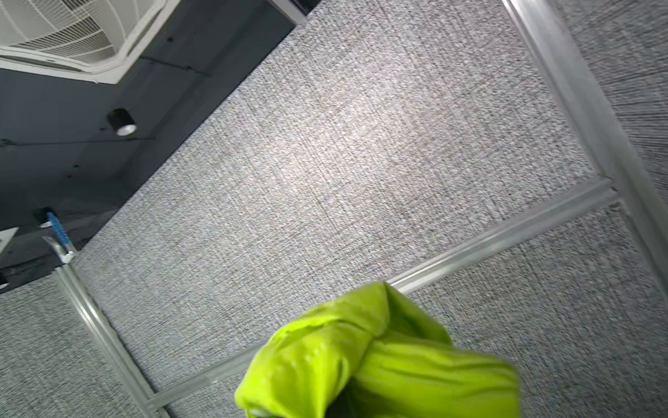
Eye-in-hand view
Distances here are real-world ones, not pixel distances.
Operator: How far from the spot at pixel 405,1 is the spot at pixel 257,304?
Robot: About 63.9 centimetres, straight-line.
Operator: How far from the spot at pixel 615,389 is the spot at pixel 317,401?
Robot: About 69.9 centimetres, straight-line.
Operator: How far from the spot at pixel 541,382 is the spot at pixel 207,280?
Robot: About 73.1 centimetres, straight-line.
Operator: How far does the spot at pixel 615,389 lie from the point of view of this shot?
Robot: The camera is 51.4 centimetres from the spot at pixel 615,389.
Operator: Please report the distance between the lens and the spot at pixel 405,1.
Robot: It's 45.9 centimetres away.
Operator: What depth does the camera see the spot at pixel 207,280 at?
Robot: Somewhere near 69.7 centimetres.
Operator: How far off is the spot at pixel 511,342 from whoever took this picture?
Robot: About 54.5 centimetres from the camera.
